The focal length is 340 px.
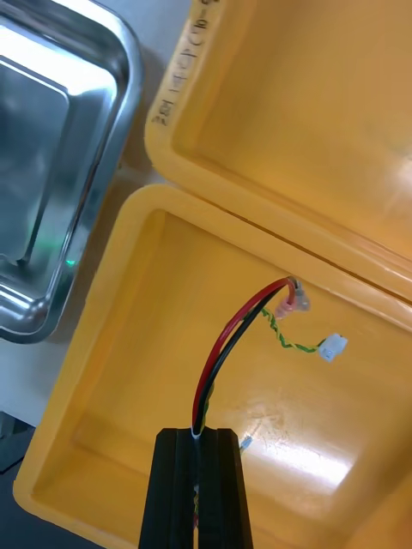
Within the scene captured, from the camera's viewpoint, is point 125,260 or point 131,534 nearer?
point 125,260

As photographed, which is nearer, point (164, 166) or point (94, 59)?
point (164, 166)

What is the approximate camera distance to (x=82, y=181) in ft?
0.880

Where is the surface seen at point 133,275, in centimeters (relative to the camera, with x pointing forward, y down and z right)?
(26.5, 0.1, -5.1)

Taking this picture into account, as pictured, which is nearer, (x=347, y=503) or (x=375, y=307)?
(x=375, y=307)

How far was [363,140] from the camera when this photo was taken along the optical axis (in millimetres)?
237

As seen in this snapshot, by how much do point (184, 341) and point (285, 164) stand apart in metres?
0.168

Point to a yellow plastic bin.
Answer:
(112,344)

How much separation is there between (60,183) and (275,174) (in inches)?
6.66

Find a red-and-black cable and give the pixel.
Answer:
(226, 344)

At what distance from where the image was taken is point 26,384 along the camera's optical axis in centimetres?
33.6

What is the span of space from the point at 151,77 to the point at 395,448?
37.7 centimetres

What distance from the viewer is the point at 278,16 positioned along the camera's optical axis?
8.72 inches

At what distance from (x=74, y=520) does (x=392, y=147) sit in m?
0.398

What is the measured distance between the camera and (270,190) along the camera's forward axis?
254 millimetres

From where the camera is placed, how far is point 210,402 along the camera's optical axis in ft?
1.031

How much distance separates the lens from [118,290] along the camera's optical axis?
0.224 m

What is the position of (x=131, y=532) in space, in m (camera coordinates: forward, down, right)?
(0.306, 0.236, -0.061)

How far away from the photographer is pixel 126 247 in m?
0.212
